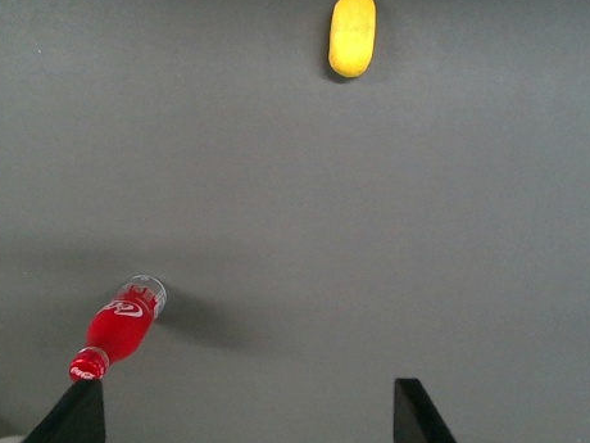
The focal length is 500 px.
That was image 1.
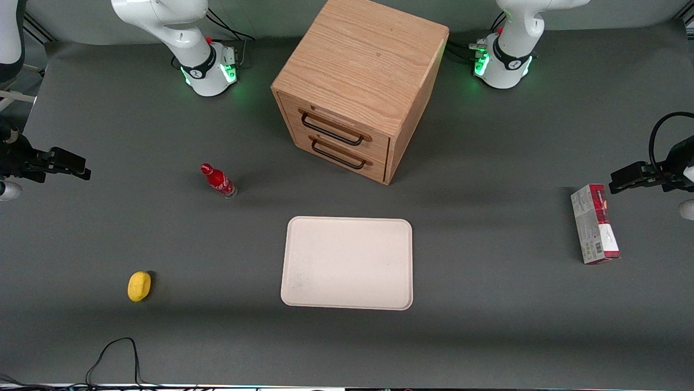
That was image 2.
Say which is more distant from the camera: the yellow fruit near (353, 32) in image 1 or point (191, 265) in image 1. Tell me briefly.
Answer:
It would be point (191, 265) in image 1.
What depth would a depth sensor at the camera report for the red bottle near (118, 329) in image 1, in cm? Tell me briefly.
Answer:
About 46.3 centimetres from the camera.
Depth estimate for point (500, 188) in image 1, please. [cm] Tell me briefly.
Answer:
About 58.5 centimetres from the camera.
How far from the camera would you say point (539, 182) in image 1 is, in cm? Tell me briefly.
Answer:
Looks like 58.6 centimetres.
